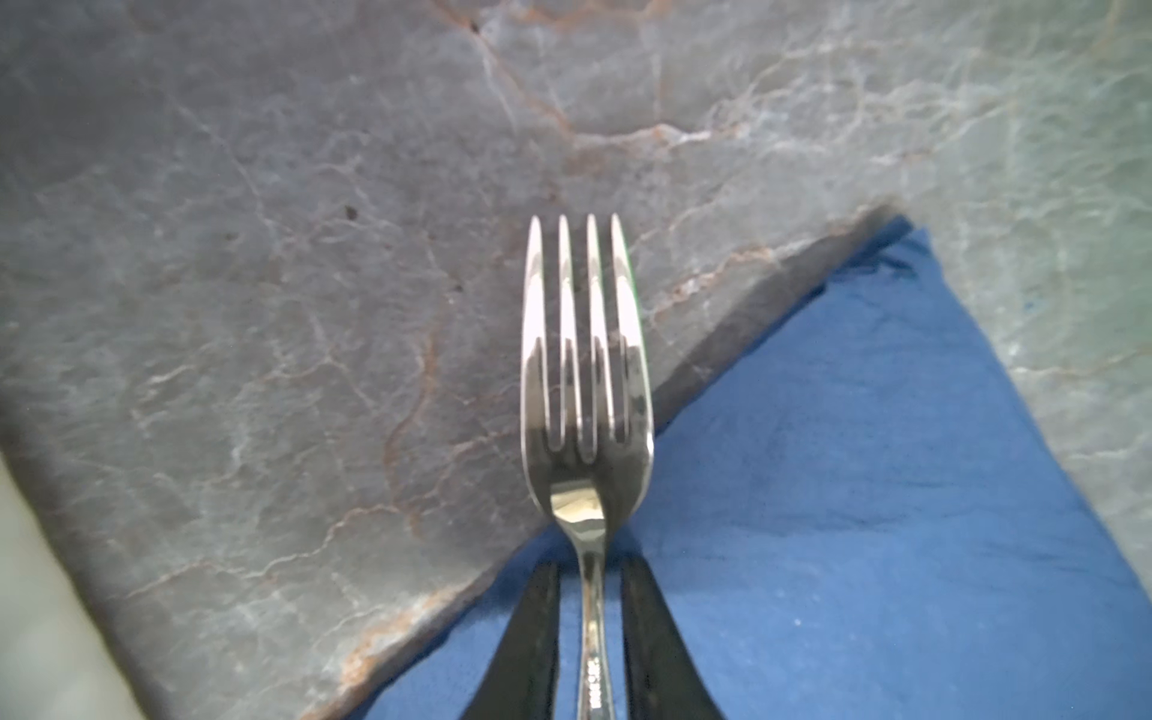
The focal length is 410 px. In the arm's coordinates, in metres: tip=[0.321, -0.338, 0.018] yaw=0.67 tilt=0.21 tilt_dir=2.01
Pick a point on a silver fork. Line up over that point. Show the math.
Silver fork: at (585, 463)
Going straight down, the gripper lands at: (579, 587)
Offset right in the image: about 0.002 m
Offset up in the image: about 0.033 m
Image right, in the arm's axes = (cos(yaw), sin(yaw)) = (cos(0.67), sin(0.67)) = (0.784, 0.621)
Image up, in the arm's axes = (-sin(yaw), cos(yaw)) = (-0.621, 0.784)
Move = offset right * image right + offset up * image up = 0.002 * (0.784, 0.621) + 0.033 * (-0.621, 0.784) = (-0.019, 0.027) m
Goal = tip + move = (0.321, -0.338) + (-0.019, 0.027) = (0.302, -0.311) m
Distance to move = sqrt((-0.019)^2 + 0.027^2) = 0.033 m
Lined up already (within 0.02 m)? 0.033 >= 0.02, so no
